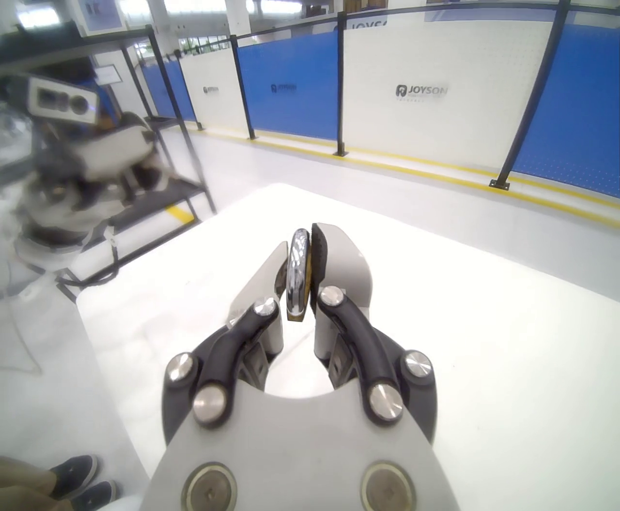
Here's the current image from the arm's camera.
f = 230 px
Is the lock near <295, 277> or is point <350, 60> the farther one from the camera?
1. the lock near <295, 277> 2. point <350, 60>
2

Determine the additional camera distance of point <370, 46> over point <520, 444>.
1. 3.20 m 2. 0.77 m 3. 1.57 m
3

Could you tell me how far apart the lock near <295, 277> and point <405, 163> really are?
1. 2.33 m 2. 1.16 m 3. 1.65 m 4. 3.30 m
1

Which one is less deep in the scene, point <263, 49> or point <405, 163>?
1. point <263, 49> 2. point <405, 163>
2

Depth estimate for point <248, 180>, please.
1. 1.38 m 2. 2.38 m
2

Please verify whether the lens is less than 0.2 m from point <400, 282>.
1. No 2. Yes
1

